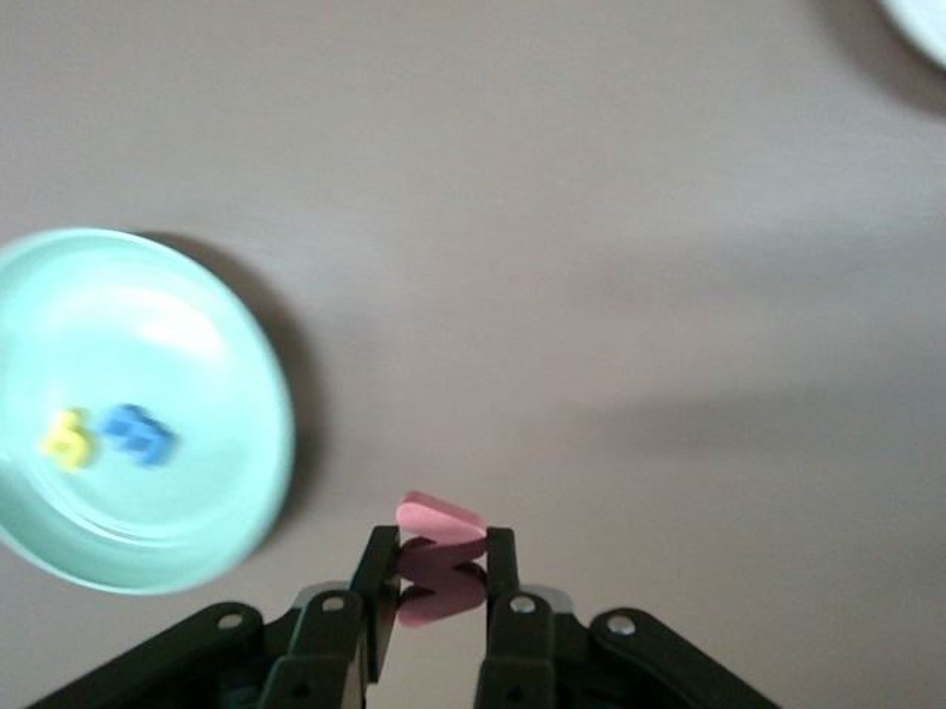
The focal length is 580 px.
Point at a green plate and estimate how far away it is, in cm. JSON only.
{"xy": [113, 321], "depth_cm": 31.4}
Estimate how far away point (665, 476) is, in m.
0.303
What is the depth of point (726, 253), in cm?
28.2
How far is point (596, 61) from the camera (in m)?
0.274
